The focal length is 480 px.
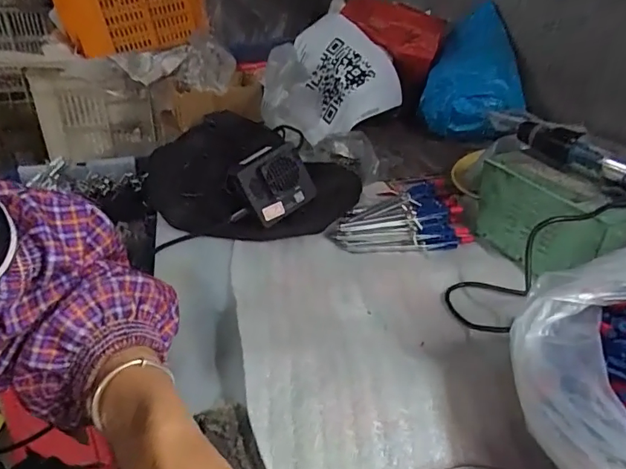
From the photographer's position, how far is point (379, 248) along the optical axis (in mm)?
557

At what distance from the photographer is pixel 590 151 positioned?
0.497 metres

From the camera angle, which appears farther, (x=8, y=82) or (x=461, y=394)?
(x=8, y=82)

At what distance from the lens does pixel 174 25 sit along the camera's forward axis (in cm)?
123.6

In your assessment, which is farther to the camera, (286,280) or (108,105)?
(108,105)

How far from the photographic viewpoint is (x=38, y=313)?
32.2 cm

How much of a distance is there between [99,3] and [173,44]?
191 millimetres

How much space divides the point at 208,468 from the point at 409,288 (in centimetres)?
31.6

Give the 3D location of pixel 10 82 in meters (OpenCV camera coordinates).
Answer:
(-0.952, -0.479, 1.504)

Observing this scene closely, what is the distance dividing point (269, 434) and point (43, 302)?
0.176m

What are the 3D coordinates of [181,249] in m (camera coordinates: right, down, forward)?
(-0.146, 0.017, 0.535)

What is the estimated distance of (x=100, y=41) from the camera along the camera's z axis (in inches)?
47.62

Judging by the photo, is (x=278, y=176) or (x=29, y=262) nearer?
(x=29, y=262)

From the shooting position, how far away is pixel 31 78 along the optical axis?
3.814ft

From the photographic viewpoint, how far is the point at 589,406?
270 millimetres

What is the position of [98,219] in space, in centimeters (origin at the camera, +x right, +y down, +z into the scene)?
(-15.6, -1.1, 35.0)

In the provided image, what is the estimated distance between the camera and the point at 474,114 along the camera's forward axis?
0.781 metres

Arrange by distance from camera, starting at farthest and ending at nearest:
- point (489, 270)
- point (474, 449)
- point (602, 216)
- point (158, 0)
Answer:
point (158, 0) → point (489, 270) → point (602, 216) → point (474, 449)

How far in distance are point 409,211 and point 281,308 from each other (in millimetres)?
223

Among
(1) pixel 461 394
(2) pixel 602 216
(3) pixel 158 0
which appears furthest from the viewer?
(3) pixel 158 0

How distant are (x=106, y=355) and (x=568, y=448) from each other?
28.2 cm

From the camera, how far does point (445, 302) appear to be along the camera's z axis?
1.598 ft

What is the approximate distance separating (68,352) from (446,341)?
30.4cm
